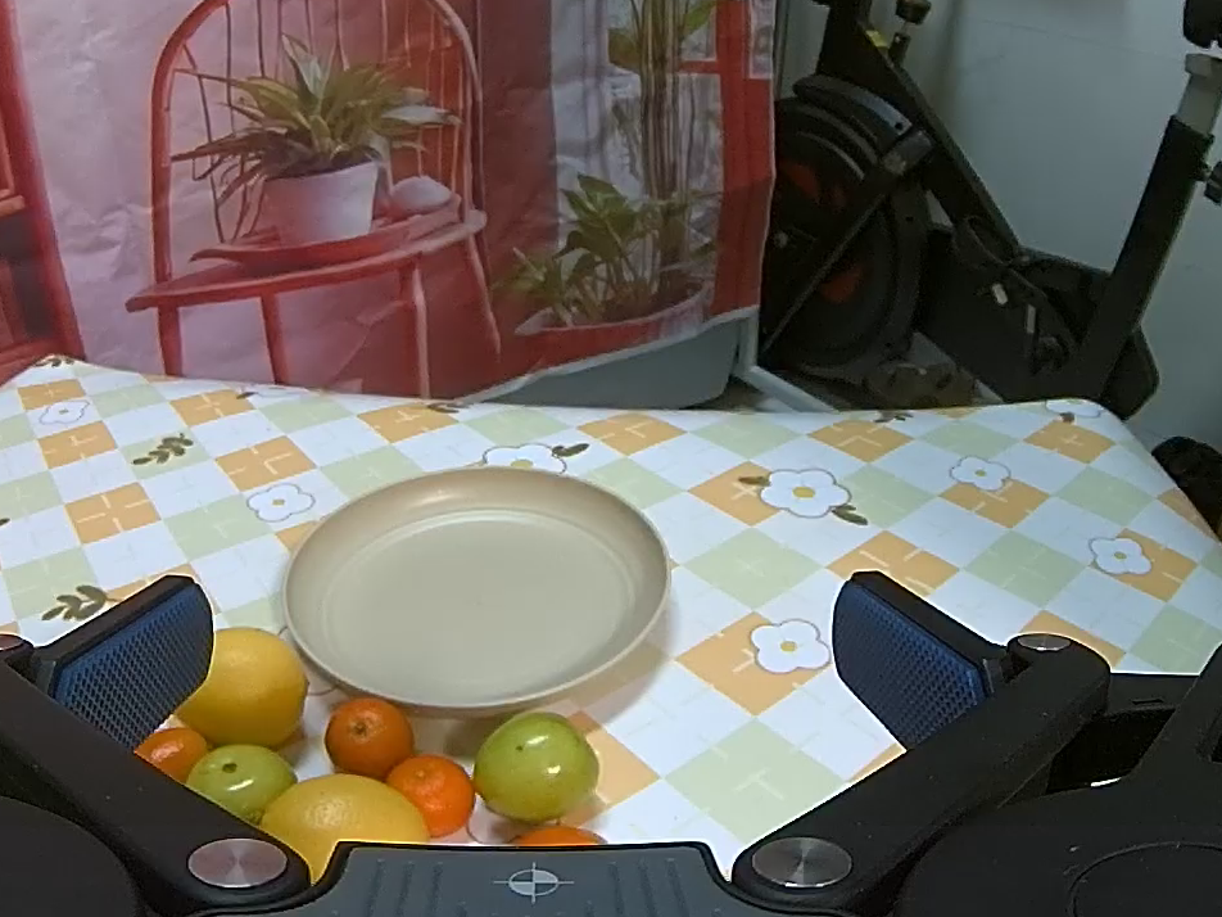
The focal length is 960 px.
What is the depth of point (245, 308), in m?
1.103
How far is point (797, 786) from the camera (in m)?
0.369
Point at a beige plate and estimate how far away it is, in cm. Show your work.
Location: (476, 586)
Endpoints: (285, 617), (666, 563)
Span in pixels = √((666 − 285)² + (617 − 563)²) = 385 px
Physical span ≈ 19.8 cm
Distance = focal length × physical span ÷ span in pixels = 960 × 19.8 ÷ 385 = 49.4 cm
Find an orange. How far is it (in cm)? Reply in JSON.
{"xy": [434, 784], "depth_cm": 35.4}
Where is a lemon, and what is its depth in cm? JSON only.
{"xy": [248, 703], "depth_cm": 37.8}
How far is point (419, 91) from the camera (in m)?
1.123
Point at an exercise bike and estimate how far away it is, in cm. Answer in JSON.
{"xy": [890, 244], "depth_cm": 139.7}
